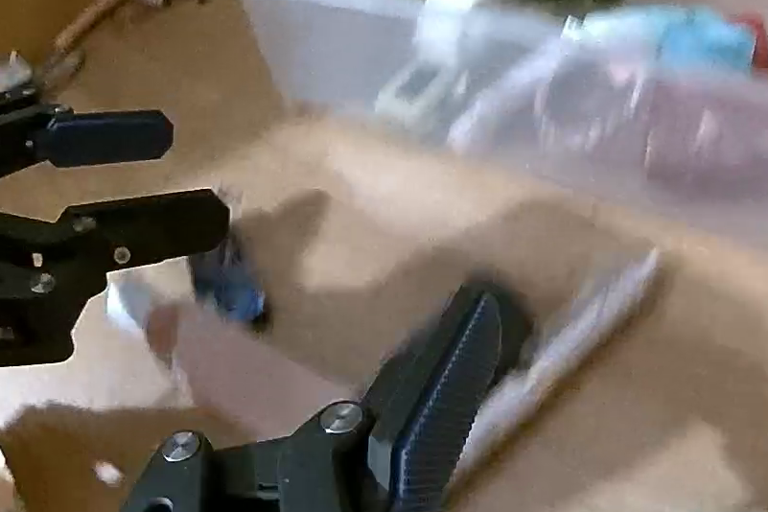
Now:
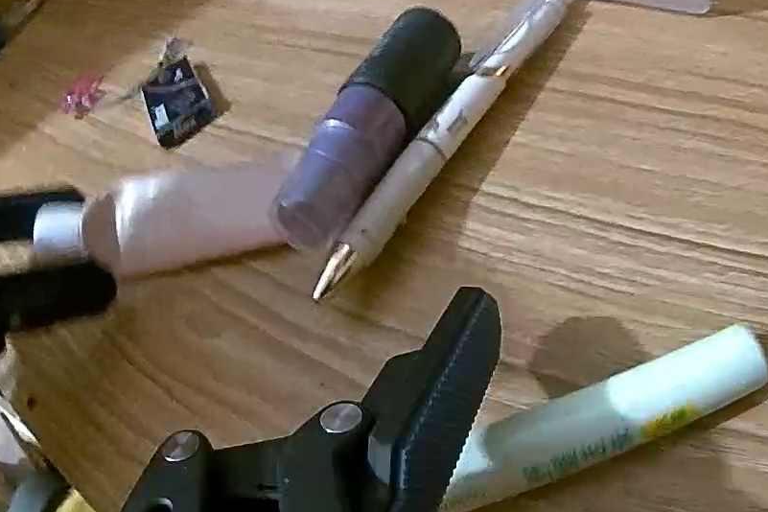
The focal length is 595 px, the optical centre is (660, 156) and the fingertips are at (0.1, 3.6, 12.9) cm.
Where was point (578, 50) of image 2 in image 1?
[683, 310]
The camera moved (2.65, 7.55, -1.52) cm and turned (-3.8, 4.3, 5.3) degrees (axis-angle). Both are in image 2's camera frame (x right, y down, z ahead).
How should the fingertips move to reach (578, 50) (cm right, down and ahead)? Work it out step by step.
Same point in image 1: (683, 310)
Lens distortion: small
With the camera's turn undone = (683, 310) rotated by (3.8, -4.3, -5.3) degrees = (650, 268)
Parallax in y = 268 - 50 = 218 px
Pixels from centre = 268 - 156 = 112 px
Depth = (focal length * move down - pixels from centre * move ahead) / parallax = (595 * 7.55 - 112 * (-1.52)) / 218 = (4492.25 - (-170.24)) / 218 = 4662.49 / 218 = 21.4 cm
Right of the camera = (x - centre x) * depth / focal length = (578 - 660) * 21.4 / 595 = -2.9 cm
Down from the camera = (y - centre y) * depth / focal length = (50 - 156) * 21.4 / 595 = -3.8 cm
From the fingertips = (right, down, depth) - fingertips = (-2.9, -3.8, 21.4) - (0.1, 3.6, 12.9) = (-3.0, -7.4, 8.5) cm
Would the fingertips close on that exact spot? no
